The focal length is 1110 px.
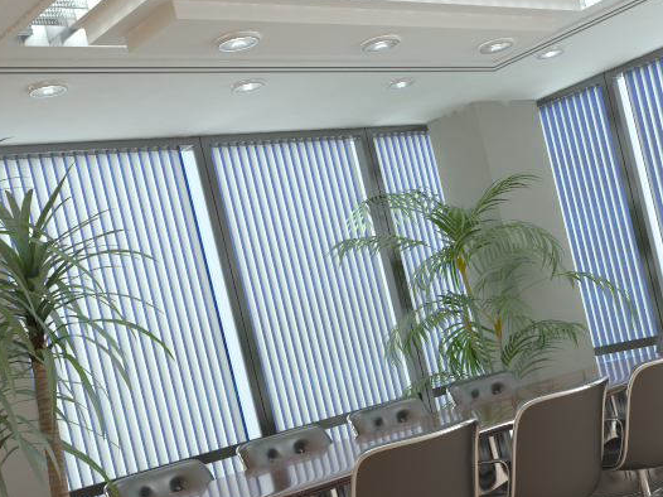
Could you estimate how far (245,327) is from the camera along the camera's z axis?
27.2ft

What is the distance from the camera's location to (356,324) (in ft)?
29.9

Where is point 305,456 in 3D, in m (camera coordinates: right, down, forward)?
(-0.14, 1.10, 5.89)

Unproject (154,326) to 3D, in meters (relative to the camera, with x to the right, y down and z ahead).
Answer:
(-1.24, 0.55, 7.98)

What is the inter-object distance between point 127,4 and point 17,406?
2.51m

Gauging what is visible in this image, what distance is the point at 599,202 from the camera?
9.59 meters

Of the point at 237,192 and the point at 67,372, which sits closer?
the point at 67,372

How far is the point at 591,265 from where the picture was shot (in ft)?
32.2

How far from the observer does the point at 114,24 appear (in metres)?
5.35

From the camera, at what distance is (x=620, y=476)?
6507 mm

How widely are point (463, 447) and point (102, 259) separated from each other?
4064 mm

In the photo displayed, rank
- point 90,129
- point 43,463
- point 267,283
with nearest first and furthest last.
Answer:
point 43,463, point 90,129, point 267,283

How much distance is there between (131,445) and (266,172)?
7.93ft

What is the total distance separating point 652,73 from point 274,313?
3.65 m

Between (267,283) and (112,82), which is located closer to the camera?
(112,82)

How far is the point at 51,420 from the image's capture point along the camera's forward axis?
262 cm

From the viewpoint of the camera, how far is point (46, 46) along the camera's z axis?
5.73m

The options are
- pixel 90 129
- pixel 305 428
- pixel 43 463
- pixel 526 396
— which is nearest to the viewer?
pixel 43 463

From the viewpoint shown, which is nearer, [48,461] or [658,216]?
[48,461]

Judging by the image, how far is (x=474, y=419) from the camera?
14.7ft

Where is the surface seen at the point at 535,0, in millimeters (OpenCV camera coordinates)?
(1195, -1447, 6569)

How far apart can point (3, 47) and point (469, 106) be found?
4.67 meters

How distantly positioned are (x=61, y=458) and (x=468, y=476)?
227cm
